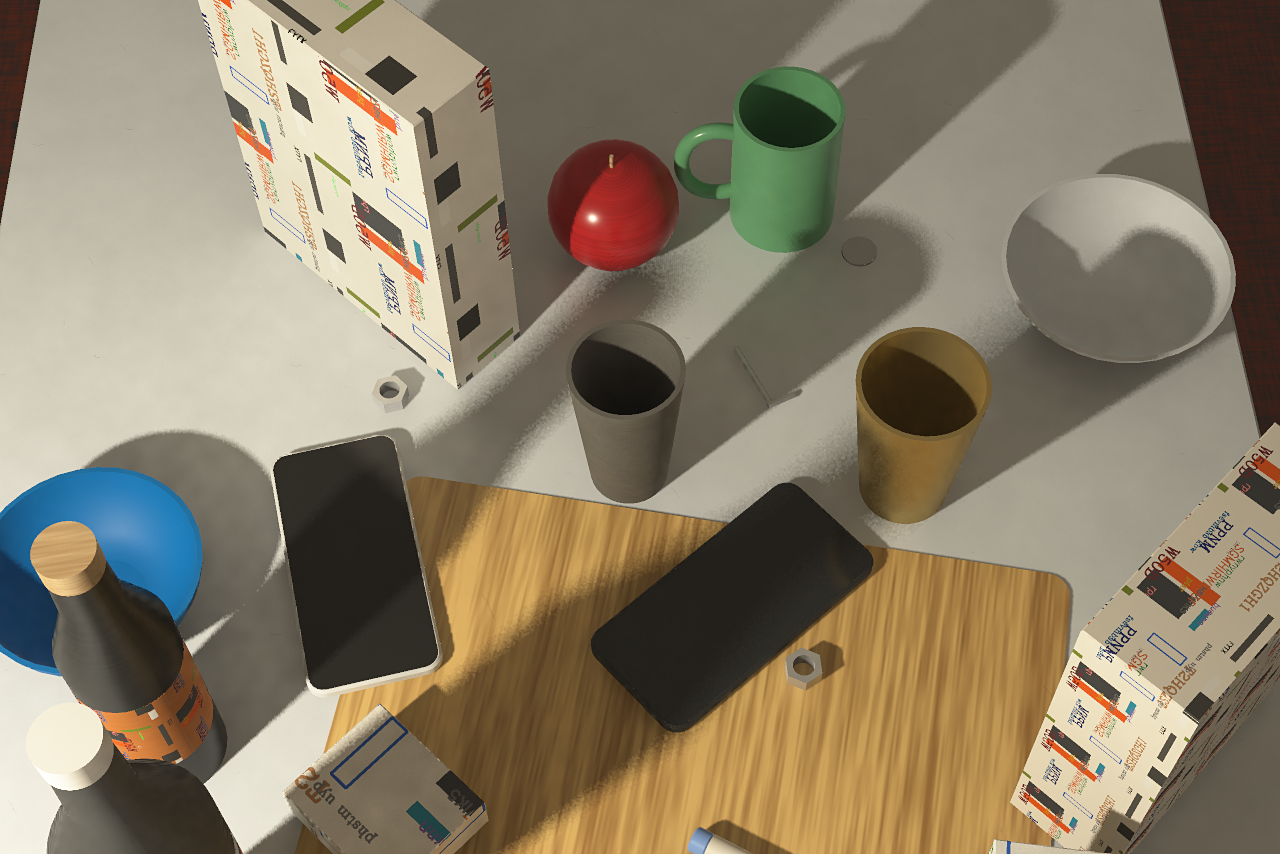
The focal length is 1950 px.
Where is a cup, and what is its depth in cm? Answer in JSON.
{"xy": [626, 385], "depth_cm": 114.0}
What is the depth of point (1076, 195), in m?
1.245
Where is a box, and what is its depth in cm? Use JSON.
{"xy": [1165, 669], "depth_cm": 86.5}
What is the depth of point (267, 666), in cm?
110.9
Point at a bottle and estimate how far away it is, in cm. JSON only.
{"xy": [126, 656], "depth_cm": 94.0}
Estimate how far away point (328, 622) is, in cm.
111.2
